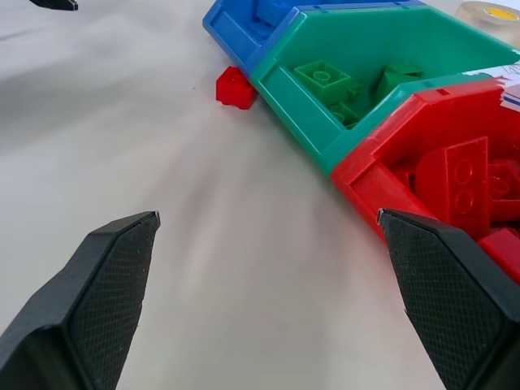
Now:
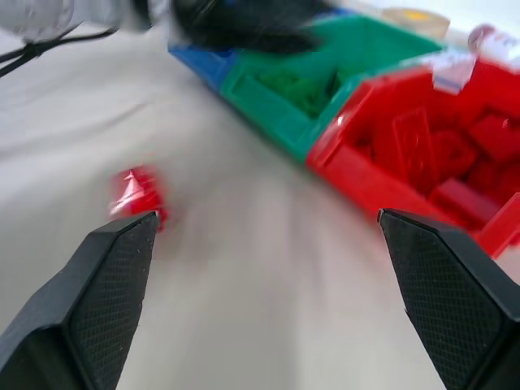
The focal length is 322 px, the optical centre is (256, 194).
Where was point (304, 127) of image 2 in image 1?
[335, 136]
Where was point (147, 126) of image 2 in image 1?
[166, 107]
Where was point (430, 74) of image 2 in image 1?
[498, 93]
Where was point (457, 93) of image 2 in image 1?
out of view
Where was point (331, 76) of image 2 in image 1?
[377, 75]
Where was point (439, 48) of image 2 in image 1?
[517, 58]
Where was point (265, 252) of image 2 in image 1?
[267, 275]
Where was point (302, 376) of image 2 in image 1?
out of view
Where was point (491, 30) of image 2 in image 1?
out of view
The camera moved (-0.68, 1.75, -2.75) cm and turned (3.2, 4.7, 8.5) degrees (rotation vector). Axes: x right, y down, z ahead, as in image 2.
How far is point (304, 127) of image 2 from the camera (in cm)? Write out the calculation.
Match in image 1: (335, 136)
Lens distortion: small
Corrected for the turn = (335, 136) rotated by (-3.2, -4.7, -8.5) degrees = (299, 146)
Parallax in y = 146 - 127 = 19 px
Pixels from centre = 146 - 194 = -48 px
Depth = (focal length × move down - pixels from centre × move ahead) / parallax = (322 × 1.75 - (-48) × (-2.75)) / 19 = (563.5 - 132) / 19 = 431.5 / 19 = 22.7 cm
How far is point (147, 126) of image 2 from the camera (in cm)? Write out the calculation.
Match in image 1: (166, 107)
Lens distortion: small
Corrected for the turn = (166, 107) rotated by (-3.2, -4.7, -8.5) degrees = (127, 140)
Parallax in x = 127 - 147 = -20 px
Pixels from centre = 127 - 256 = -129 px
Depth = (focal length × move right - pixels from centre × move ahead) / parallax = (322 × (-0.68) - (-129) × (-2.75)) / (-20) = (-218.96 - 354.75) / (-20) = -573.71 / (-20) = 28.7 cm
